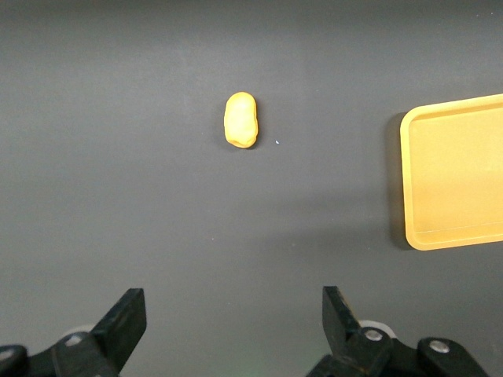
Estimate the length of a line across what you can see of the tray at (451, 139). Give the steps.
Real size ≈ 25.7 cm
Opposite edges: (451, 102), (458, 245)
Apparent size = √((458 - 451)² + (245 - 102)²) = 143 px
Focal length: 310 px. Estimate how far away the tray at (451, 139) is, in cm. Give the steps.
Depth = focal length × real size / apparent size = 310 × 25.7 / 143 = 55.7 cm
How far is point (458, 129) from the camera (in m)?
0.541
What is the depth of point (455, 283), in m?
0.603
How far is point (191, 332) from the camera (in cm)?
64.2
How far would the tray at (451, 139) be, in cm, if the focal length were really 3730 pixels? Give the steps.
Depth = focal length × real size / apparent size = 3730 × 25.7 / 143 = 670.4 cm
